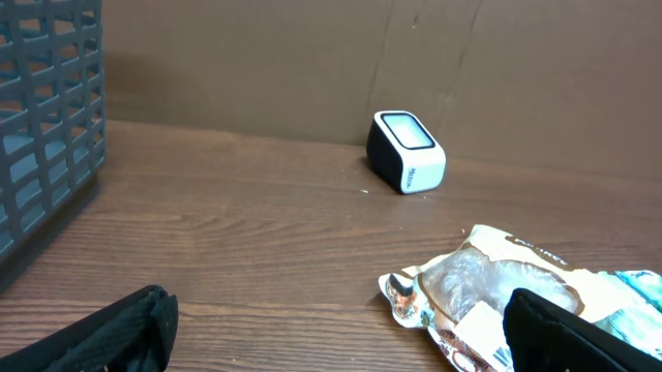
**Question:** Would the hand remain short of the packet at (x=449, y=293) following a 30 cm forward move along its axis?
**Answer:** No

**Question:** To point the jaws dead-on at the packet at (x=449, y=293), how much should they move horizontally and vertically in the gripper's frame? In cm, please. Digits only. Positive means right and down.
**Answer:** (10.7, 14.8)

